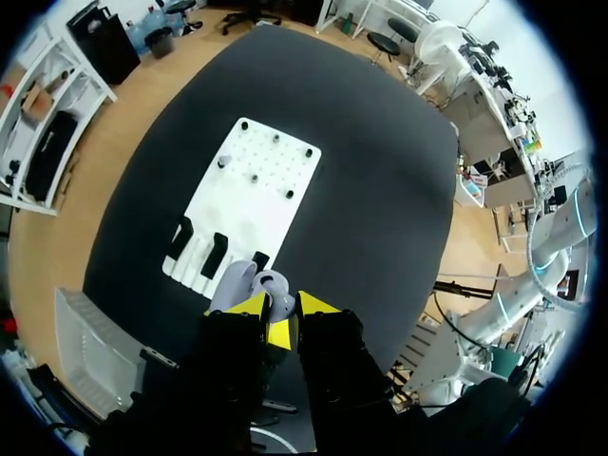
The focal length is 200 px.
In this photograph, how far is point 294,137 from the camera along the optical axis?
332 mm

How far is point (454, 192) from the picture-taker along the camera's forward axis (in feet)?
1.264

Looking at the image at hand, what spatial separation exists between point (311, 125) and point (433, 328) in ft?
2.060

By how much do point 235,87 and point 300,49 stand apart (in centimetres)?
21.6

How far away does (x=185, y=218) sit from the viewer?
252 millimetres

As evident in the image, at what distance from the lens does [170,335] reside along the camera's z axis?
0.866 feet

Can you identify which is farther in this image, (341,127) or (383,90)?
(383,90)

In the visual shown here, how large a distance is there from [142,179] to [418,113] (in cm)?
65.0

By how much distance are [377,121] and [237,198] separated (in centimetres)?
33.0

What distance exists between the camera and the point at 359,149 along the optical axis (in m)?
0.349

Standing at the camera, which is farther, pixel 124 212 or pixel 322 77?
pixel 322 77

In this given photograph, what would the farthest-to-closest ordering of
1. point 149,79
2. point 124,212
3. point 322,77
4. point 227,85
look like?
point 149,79 → point 322,77 → point 227,85 → point 124,212

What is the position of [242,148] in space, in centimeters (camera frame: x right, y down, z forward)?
(-7.9, -12.1, 31.1)

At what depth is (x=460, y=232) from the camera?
4.025 feet

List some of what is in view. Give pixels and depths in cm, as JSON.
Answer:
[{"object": "case", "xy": [249, 286], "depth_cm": 10.7}]

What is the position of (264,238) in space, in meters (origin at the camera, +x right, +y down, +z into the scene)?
(-0.039, 0.026, 0.300)

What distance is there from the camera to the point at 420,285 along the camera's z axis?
339 millimetres

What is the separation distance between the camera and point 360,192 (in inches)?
13.36
